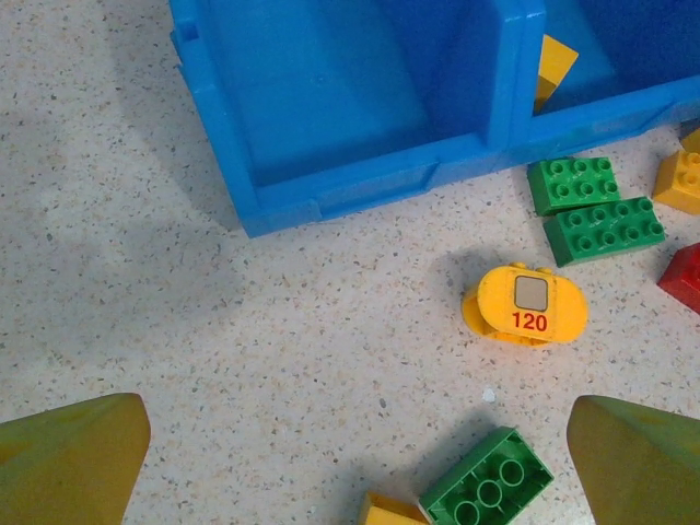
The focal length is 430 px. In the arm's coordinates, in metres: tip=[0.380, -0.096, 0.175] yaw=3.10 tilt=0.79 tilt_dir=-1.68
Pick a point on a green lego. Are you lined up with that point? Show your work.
Green lego: pixel (485, 491)
Going straight down, the gripper lands at: (338, 407)
Error right in the image ≈ 0.078 m
Error up in the image ≈ -0.042 m
Image right, in the arm's axes = (cos(yaw), sin(yaw)) = (cos(3.10), sin(3.10)) = (-0.999, 0.042)
Image up, in the arm's axes = (-sin(yaw), cos(yaw)) = (-0.042, -0.999)
Move = error right × image right + error up × image up = 0.078 × (-0.999, 0.042) + (-0.042) × (-0.042, -0.999) = (-0.076, 0.045) m
Goal = tip + move = (0.380, -0.096) + (-0.076, 0.045) = (0.304, -0.051) m
Distance to move = √((-0.076)² + 0.045²) = 0.088 m
Lined up (within 0.02 m)? 0.088 ≥ 0.02, so no
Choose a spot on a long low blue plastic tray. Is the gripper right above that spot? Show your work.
Long low blue plastic tray: pixel (341, 106)
Going straight down, the gripper lands at: (338, 407)
Error right in the image ≈ -0.002 m
Error up in the image ≈ 0.201 m
Image right, in the arm's axes = (cos(yaw), sin(yaw)) = (cos(3.10), sin(3.10)) = (-0.999, 0.042)
Image up, in the arm's axes = (-sin(yaw), cos(yaw)) = (-0.042, -0.999)
Move = error right × image right + error up × image up = -0.002 × (-0.999, 0.042) + 0.201 × (-0.042, -0.999) = (-0.006, -0.201) m
Goal = tip + move = (0.380, -0.096) + (-0.006, -0.201) = (0.374, -0.297) m
Distance to move = √((-0.006)² + (-0.201)²) = 0.201 m
Lined up (within 0.02 m)? 0.201 ≥ 0.02, so no
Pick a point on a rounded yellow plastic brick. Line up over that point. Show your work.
Rounded yellow plastic brick: pixel (518, 305)
Going straight down, the gripper lands at: (338, 407)
Error right in the image ≈ 0.098 m
Error up in the image ≈ 0.055 m
Image right, in the arm's axes = (cos(yaw), sin(yaw)) = (cos(3.10), sin(3.10)) = (-0.999, 0.042)
Image up, in the arm's axes = (-sin(yaw), cos(yaw)) = (-0.042, -0.999)
Move = error right × image right + error up × image up = 0.098 × (-0.999, 0.042) + 0.055 × (-0.042, -0.999) = (-0.100, -0.051) m
Goal = tip + move = (0.380, -0.096) + (-0.100, -0.051) = (0.280, -0.147) m
Distance to move = √((-0.100)² + (-0.051)²) = 0.112 m
Lined up already (within 0.02 m)? 0.112 ≥ 0.02, so no
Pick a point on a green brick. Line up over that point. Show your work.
Green brick: pixel (604, 230)
Going straight down, the gripper lands at: (338, 407)
Error right in the image ≈ 0.165 m
Error up in the image ≈ 0.107 m
Image right, in the arm's axes = (cos(yaw), sin(yaw)) = (cos(3.10), sin(3.10)) = (-0.999, 0.042)
Image up, in the arm's axes = (-sin(yaw), cos(yaw)) = (-0.042, -0.999)
Move = error right × image right + error up × image up = 0.165 × (-0.999, 0.042) + 0.107 × (-0.042, -0.999) = (-0.169, -0.100) m
Goal = tip + move = (0.380, -0.096) + (-0.169, -0.100) = (0.211, -0.196) m
Distance to move = √((-0.169)² + (-0.100)²) = 0.196 m
Lined up already (within 0.02 m)? 0.196 ≥ 0.02, so no
